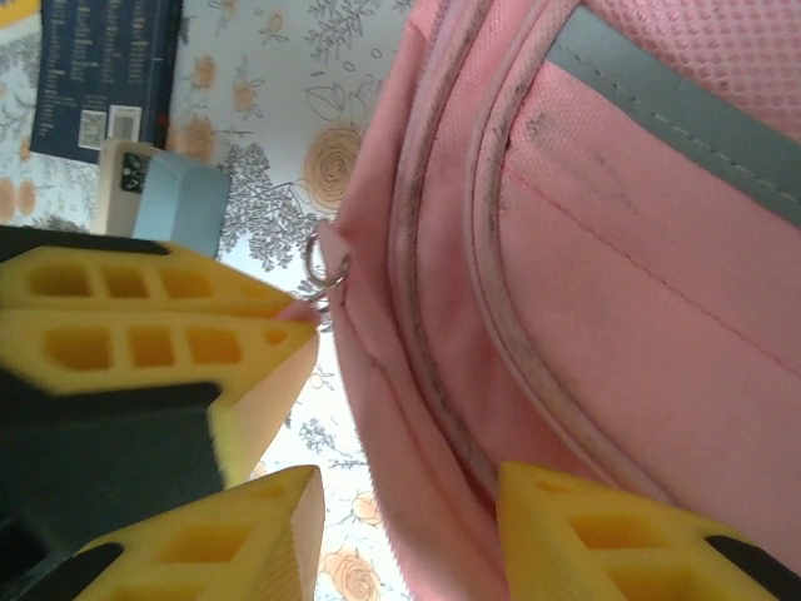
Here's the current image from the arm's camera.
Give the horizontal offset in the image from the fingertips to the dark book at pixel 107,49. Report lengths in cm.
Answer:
About 19.1 cm left.
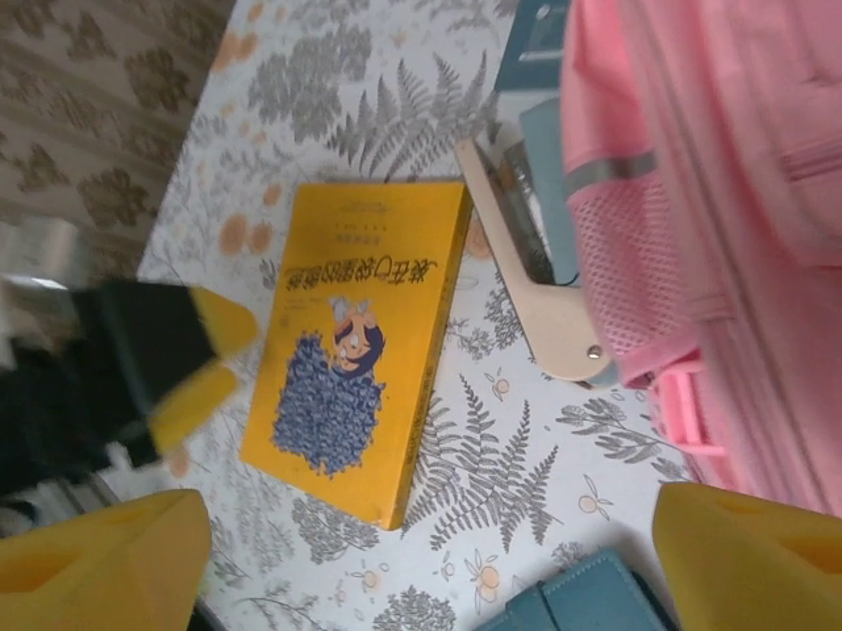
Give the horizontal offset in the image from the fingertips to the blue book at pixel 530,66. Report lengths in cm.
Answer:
About 6.3 cm right.
